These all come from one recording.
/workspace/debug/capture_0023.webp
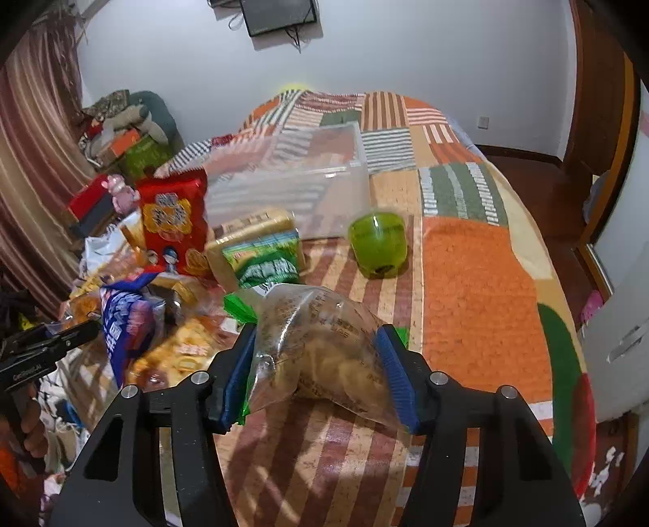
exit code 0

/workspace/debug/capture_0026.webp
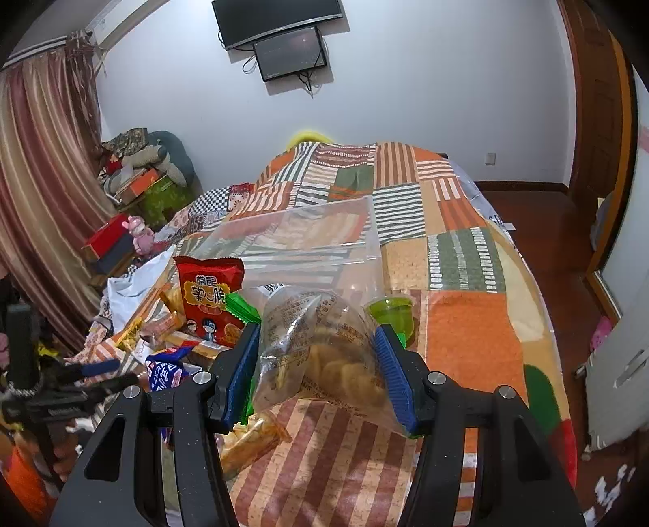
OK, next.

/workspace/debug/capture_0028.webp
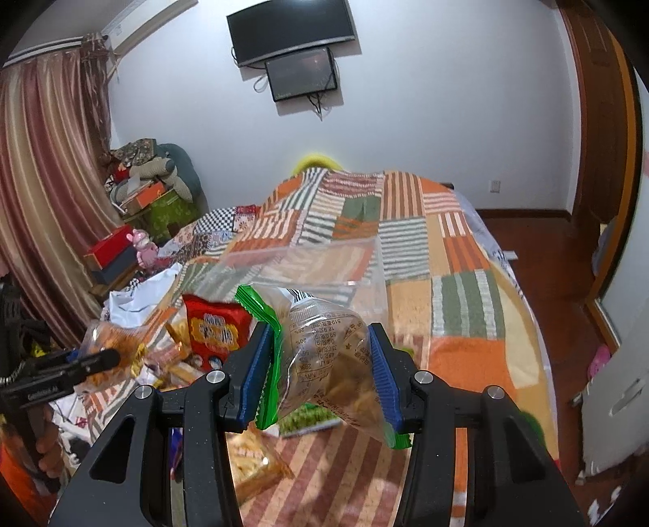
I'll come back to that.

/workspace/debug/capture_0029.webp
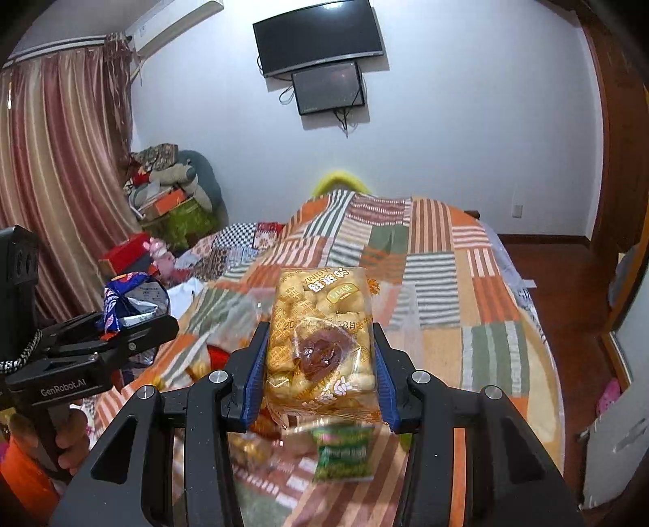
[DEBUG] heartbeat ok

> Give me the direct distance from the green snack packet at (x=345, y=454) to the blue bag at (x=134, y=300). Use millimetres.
I'd say 213 millimetres.
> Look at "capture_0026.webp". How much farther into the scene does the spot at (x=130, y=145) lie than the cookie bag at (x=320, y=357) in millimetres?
1252 millimetres behind.
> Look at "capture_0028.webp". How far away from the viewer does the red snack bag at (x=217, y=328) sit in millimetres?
243 millimetres.
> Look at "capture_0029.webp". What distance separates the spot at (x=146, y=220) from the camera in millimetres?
It's roughly 1440 millimetres from the lens.
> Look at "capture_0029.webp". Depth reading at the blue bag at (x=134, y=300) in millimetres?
134 millimetres, roughly.
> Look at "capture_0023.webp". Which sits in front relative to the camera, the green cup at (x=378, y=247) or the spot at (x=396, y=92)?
The nearer one is the green cup at (x=378, y=247).
